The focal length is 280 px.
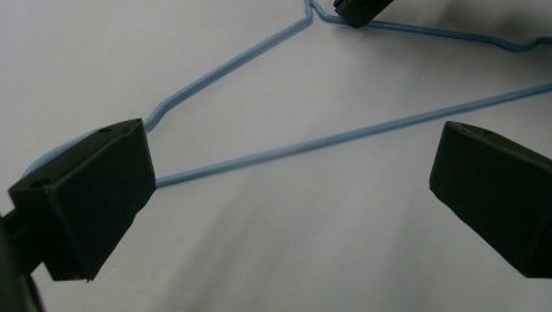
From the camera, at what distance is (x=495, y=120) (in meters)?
0.18

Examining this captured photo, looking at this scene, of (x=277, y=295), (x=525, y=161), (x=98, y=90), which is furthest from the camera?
(x=98, y=90)

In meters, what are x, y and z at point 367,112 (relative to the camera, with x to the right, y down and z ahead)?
(0.059, -0.027, 0.178)

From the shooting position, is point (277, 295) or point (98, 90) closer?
point (277, 295)

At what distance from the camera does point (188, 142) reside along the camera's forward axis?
0.534 feet

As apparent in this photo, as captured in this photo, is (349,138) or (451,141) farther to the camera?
(349,138)

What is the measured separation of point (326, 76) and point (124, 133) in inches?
5.68

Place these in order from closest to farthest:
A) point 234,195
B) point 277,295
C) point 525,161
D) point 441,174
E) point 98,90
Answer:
point 525,161 < point 441,174 < point 277,295 < point 234,195 < point 98,90

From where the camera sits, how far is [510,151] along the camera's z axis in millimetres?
65

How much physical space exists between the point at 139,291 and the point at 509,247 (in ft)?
0.46

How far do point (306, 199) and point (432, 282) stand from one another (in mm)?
73

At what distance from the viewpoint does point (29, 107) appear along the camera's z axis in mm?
168

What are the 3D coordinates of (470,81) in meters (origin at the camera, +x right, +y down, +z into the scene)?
(0.136, -0.051, 0.193)

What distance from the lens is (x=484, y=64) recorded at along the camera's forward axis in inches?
7.90

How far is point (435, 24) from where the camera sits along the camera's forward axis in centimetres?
21.6

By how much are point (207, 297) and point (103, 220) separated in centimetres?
8.1

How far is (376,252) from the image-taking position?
14.1 cm

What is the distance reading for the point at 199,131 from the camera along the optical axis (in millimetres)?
166

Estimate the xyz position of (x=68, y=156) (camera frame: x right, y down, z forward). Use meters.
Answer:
(-0.047, 0.000, 0.064)

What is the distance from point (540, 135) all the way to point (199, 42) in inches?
9.11

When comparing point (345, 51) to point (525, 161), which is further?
point (345, 51)

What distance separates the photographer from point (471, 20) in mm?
220

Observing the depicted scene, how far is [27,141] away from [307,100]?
0.540ft
